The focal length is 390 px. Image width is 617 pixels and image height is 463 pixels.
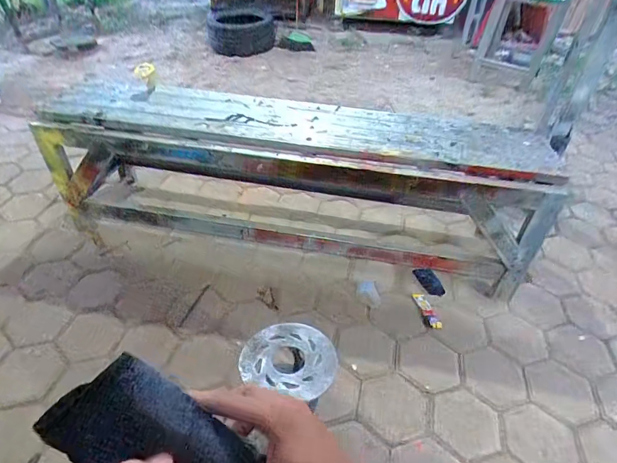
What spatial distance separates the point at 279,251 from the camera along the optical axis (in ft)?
5.508

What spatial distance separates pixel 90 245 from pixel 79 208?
15.9 cm

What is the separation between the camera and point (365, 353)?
1.269 metres

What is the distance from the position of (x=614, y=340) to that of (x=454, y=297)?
524 millimetres

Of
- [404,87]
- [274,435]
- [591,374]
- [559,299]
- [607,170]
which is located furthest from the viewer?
[404,87]

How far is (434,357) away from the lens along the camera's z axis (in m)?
1.267

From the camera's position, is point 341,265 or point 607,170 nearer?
point 341,265

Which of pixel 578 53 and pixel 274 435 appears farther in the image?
pixel 578 53

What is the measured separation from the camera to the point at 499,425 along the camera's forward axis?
3.592 feet

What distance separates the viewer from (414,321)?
4.428ft

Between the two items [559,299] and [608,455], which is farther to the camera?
[559,299]

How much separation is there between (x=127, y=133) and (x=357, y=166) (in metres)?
0.805

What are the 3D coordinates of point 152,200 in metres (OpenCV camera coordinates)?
(-0.759, -0.151, 1.898)

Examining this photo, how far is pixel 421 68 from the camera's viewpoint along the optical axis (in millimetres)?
2228

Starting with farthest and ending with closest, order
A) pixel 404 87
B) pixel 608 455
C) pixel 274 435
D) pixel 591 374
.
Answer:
1. pixel 404 87
2. pixel 591 374
3. pixel 608 455
4. pixel 274 435

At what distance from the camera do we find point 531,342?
1.284 meters

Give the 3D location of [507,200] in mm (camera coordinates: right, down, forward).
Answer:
(607, -93, 1187)

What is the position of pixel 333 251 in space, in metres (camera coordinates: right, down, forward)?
(0.093, 0.076, 1.456)

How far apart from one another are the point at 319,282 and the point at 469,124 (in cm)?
79.1

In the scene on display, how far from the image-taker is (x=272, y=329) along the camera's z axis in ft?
3.368

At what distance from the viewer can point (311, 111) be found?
1333 millimetres

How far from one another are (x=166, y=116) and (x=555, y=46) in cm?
228.0

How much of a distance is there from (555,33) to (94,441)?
2873 millimetres
